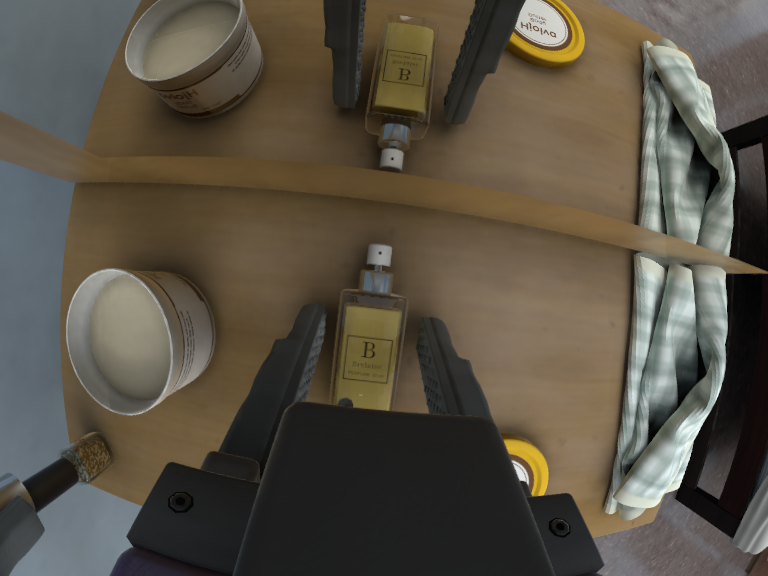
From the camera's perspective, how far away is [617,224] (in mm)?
134

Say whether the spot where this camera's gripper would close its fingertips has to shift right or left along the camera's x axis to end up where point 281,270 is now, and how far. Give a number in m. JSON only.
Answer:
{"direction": "left", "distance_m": 0.045}

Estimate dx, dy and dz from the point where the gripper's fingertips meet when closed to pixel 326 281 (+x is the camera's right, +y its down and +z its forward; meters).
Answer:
(-0.023, -0.021, 0.007)

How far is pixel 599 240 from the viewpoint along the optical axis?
0.176 m

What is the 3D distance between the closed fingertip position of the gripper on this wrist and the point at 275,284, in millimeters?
52

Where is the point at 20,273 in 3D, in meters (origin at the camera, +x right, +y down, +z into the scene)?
(-0.668, -0.027, 0.421)

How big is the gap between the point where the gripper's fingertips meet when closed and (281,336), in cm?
4.6

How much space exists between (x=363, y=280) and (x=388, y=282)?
0.036ft

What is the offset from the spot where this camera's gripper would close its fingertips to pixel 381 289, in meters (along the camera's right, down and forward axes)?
(0.004, -0.018, -0.011)

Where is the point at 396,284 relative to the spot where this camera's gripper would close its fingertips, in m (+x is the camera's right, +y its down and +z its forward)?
(0.012, -0.020, 0.009)

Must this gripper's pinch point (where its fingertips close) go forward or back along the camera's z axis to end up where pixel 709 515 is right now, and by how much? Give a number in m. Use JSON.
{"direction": "forward", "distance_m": 0.640}

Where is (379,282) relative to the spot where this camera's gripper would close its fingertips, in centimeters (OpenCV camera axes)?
(0.4, -2.1, -1.1)

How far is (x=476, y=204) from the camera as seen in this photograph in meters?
0.150

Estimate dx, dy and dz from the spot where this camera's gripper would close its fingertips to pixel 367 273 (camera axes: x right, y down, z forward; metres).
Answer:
(-0.002, -0.025, -0.011)

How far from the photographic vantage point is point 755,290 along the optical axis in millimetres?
1037

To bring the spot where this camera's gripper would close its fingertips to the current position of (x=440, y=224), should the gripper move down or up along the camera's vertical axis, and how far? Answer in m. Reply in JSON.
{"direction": "up", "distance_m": 0.050}

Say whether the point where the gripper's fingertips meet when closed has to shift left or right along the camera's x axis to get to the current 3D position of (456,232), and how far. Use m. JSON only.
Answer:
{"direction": "right", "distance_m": 0.042}

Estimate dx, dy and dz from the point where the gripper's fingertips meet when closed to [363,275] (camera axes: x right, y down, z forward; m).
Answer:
(-0.003, -0.024, -0.009)
